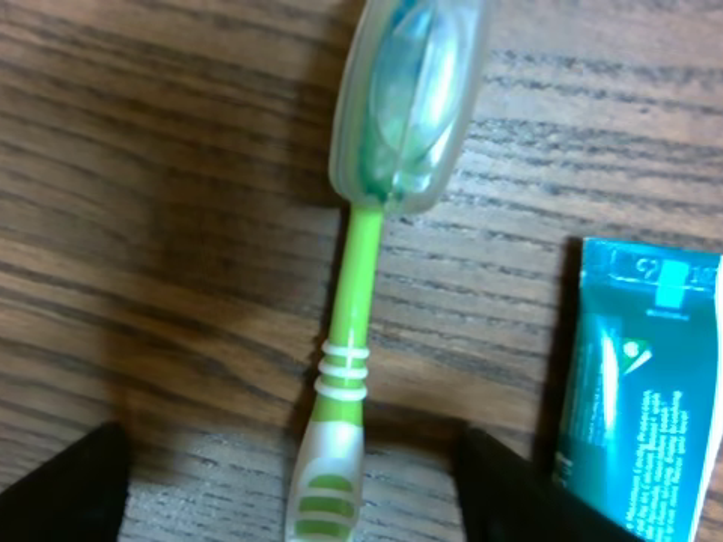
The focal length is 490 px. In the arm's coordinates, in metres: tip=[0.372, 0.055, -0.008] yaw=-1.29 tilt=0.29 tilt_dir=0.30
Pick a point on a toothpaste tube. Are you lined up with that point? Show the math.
Toothpaste tube: at (671, 298)
Going straight down, the gripper lands at: (290, 445)
Offset right in the image ~ 0.066 m
Offset up in the image ~ 0.032 m
Image right, in the arm's axes = (cos(yaw), sin(yaw)) = (cos(-1.29), sin(-1.29)) = (0.277, -0.961)
Image up, in the arm's axes = (-sin(yaw), cos(yaw)) = (0.961, 0.277)
Move = offset right * image right + offset up * image up = 0.066 * (0.277, -0.961) + 0.032 * (0.961, 0.277) = (0.049, -0.055) m
New position = tip + move = (0.372, 0.055) + (0.049, -0.055) = (0.421, 0.000) m
Length of the move = sqrt(0.049**2 + (-0.055)**2) = 0.074 m
Lined up (within 0.02 m)? 0.074 >= 0.02, so no
